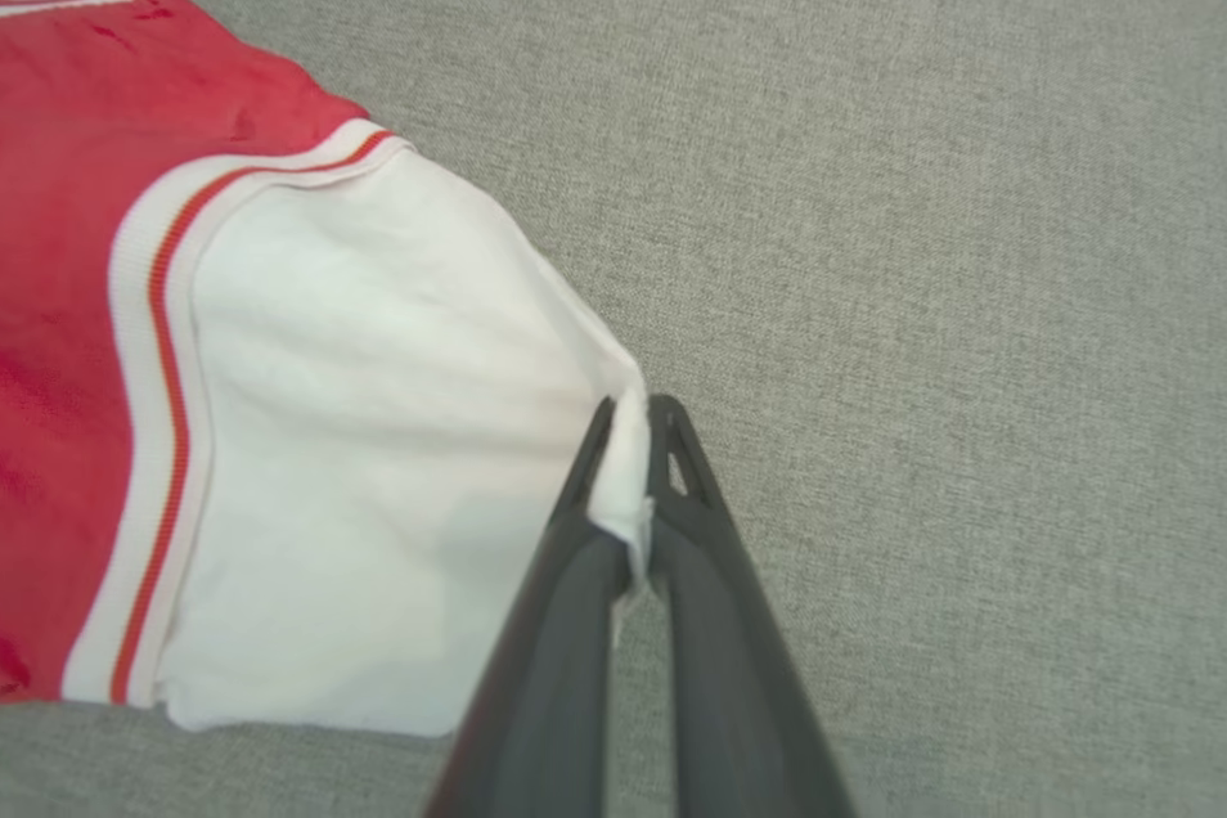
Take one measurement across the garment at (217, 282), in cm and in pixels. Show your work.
True span ≈ 16.7 cm
Endpoints: (205, 725), (225, 30)
Span in pixels = √((225 - 205)² + (725 - 30)²) = 695 px
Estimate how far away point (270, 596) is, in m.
0.127
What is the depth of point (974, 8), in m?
0.196
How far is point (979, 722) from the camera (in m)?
0.144
